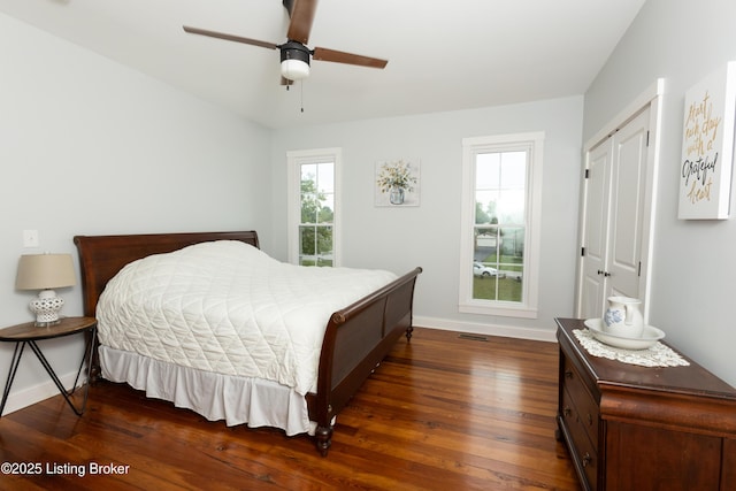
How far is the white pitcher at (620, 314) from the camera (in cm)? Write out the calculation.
Edges: (623, 296), (623, 337)
Physical span: about 17.0 cm
Span in the image = 337 - 296 = 41 px
Focal length: about 340 px
Distance from the camera = focal length * physical span / span in the image = 340 * 17.0 / 41 = 141.0 cm
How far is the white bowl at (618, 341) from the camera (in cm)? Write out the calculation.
Edges: (584, 325), (665, 335)
Physical span: about 33.6 cm
Span in the image = sqrt((665 - 584)^2 + (335 - 325)^2) = 82 px
Distance from the camera = focal length * physical span / span in the image = 340 * 33.6 / 82 = 139.3 cm
